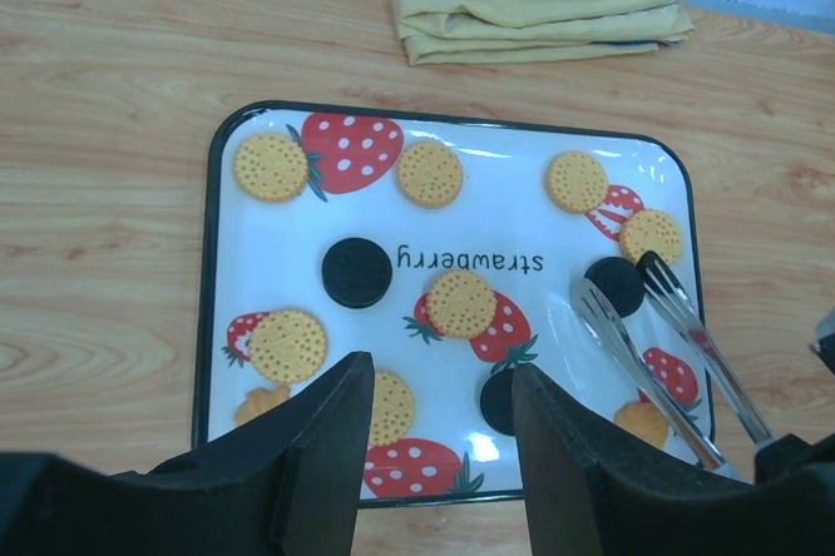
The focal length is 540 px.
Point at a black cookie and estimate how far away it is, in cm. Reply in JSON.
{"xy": [355, 266], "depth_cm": 36.4}
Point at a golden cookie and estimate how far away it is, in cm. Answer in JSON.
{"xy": [288, 338], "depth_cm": 34.8}
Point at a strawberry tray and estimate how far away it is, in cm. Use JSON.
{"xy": [503, 234], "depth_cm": 39.6}
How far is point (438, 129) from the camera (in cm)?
39.4
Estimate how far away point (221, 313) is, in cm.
34.4
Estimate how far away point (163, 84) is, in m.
0.365
